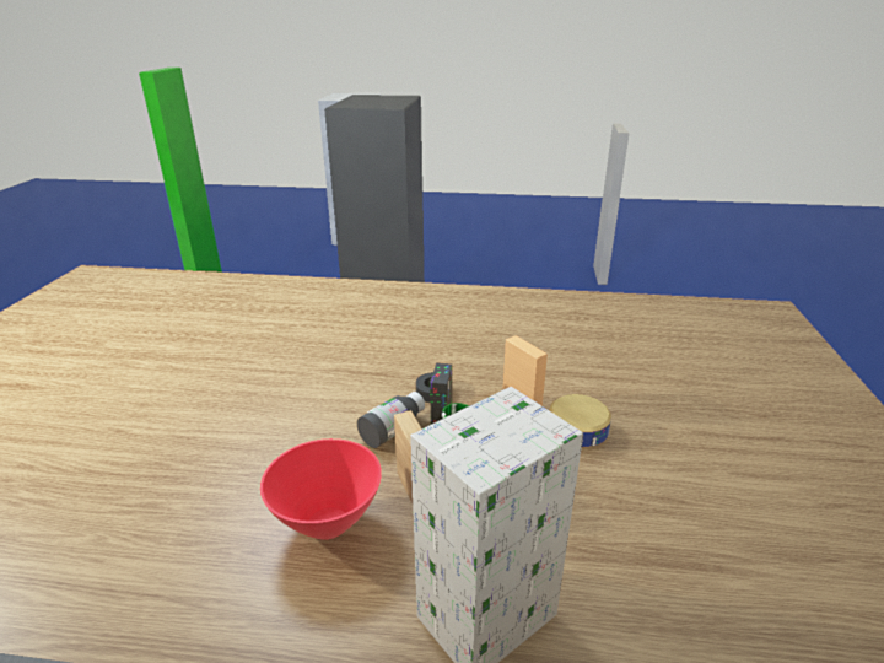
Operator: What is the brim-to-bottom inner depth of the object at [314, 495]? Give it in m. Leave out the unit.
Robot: 0.070
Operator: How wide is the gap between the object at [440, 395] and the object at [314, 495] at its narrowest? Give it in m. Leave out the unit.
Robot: 0.151
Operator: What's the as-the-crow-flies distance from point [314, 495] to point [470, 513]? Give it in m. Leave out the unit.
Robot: 0.329
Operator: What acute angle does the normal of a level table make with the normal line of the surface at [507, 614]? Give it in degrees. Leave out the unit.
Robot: 90
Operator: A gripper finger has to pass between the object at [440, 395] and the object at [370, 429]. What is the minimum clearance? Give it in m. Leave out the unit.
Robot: 0.010
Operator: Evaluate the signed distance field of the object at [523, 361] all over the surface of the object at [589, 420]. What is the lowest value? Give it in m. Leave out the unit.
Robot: 0.012
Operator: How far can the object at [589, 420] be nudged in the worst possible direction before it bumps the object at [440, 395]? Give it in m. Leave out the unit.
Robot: 0.143
